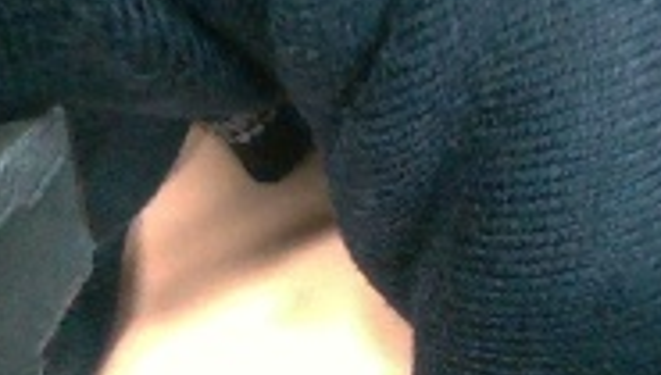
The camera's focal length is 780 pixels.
distance from point 437,126 to the cloth at 537,94: 1.2cm.
point 391,216 distance from point 437,344: 1.6cm.
Euclidean distance point 226,73 to point 219,94: 0.4cm.
measured depth of the cloth at 537,94: 8.4cm.
point 255,12 distance from viewpoint: 8.0cm.
